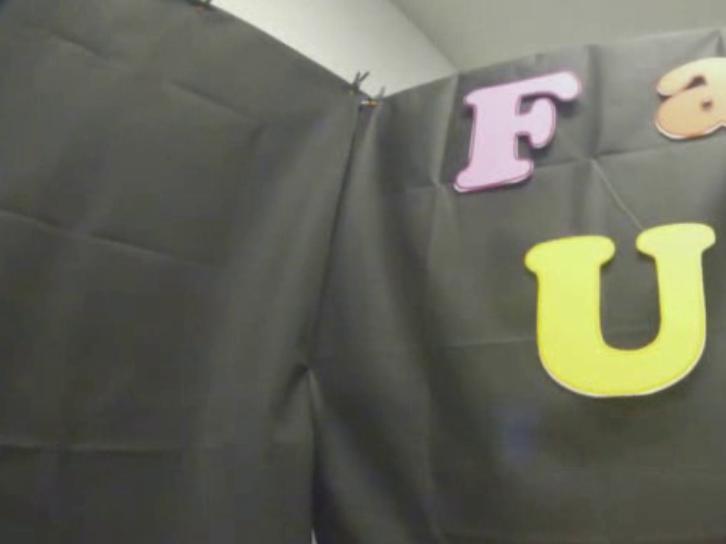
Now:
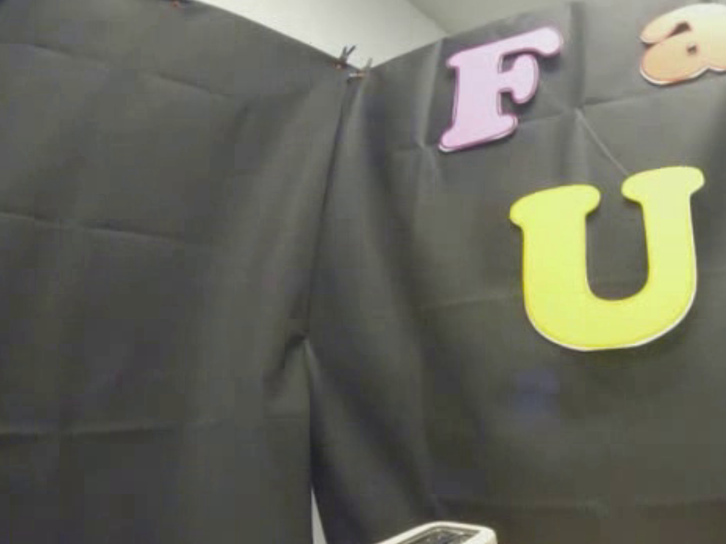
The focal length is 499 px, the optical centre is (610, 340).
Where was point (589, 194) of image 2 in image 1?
[604, 246]
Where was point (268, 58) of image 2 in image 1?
[284, 78]
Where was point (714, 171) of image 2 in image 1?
[724, 228]
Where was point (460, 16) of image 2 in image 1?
[474, 50]
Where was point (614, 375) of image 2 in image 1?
[623, 420]
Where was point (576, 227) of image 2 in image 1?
[591, 277]
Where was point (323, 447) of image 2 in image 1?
[326, 478]
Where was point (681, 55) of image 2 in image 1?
[696, 110]
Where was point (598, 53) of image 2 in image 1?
[614, 101]
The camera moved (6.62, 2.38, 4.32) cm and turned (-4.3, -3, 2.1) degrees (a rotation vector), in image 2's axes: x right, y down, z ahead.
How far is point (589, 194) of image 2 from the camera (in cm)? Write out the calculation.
Same point in image 1: (604, 246)
Lens distortion: too large to triangulate
Estimated depth ≈ 85.9 cm
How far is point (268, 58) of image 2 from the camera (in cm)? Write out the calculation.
Same point in image 1: (284, 78)
Lens distortion: too large to triangulate
Estimated depth ≈ 92.8 cm
